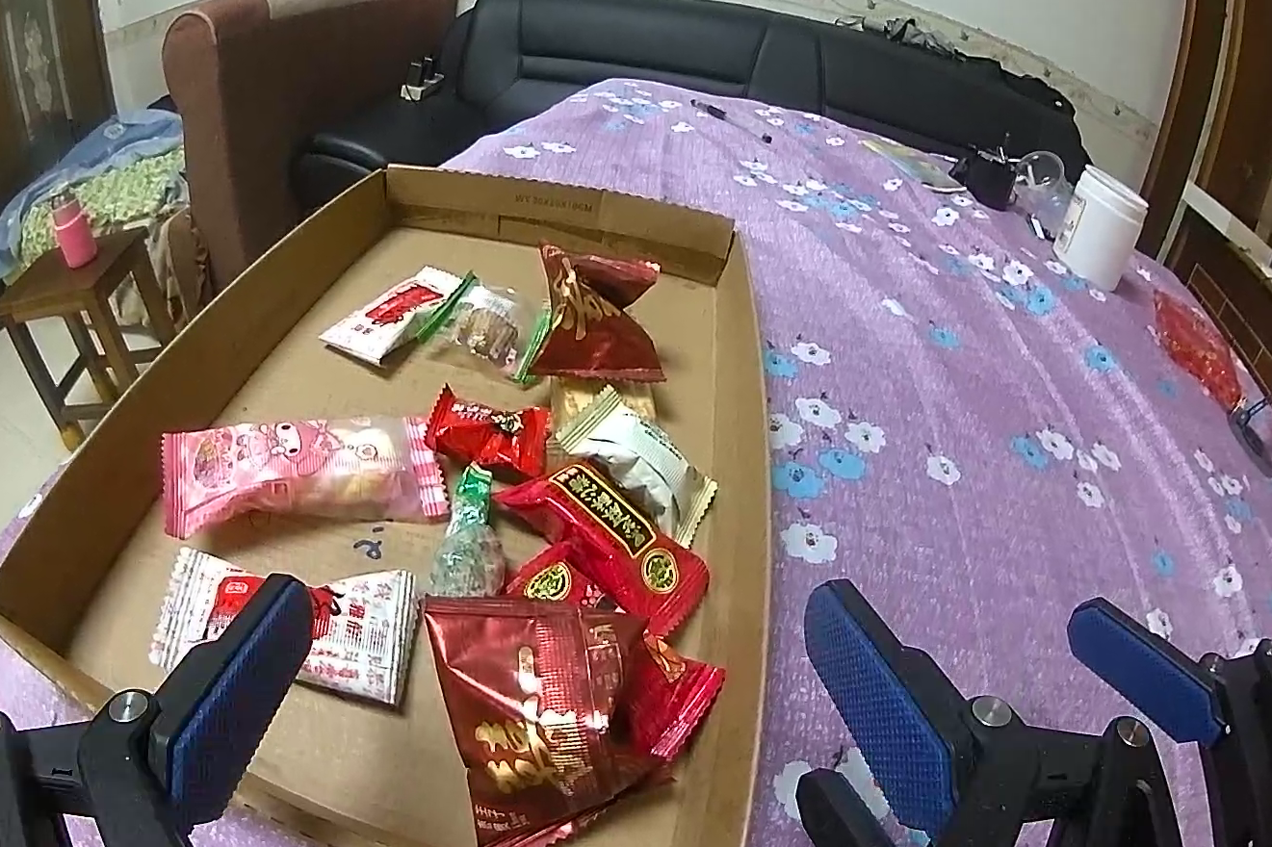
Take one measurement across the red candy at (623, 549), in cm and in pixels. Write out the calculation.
Physical size ~ 6.1 cm
Edges: (539, 479), (693, 608)
Apparent size = sqrt((693 - 539)**2 + (608 - 479)**2) = 201 px
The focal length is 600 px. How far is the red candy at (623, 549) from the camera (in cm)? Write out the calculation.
Distance from the camera = focal length * physical size / apparent size = 600 * 6.1 / 201 = 18.2 cm
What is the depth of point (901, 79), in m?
1.16
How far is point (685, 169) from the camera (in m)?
0.45
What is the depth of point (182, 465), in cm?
16.8
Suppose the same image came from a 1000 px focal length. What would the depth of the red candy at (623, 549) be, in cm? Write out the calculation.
Distance from the camera = focal length * physical size / apparent size = 1000 * 6.1 / 201 = 30.3 cm
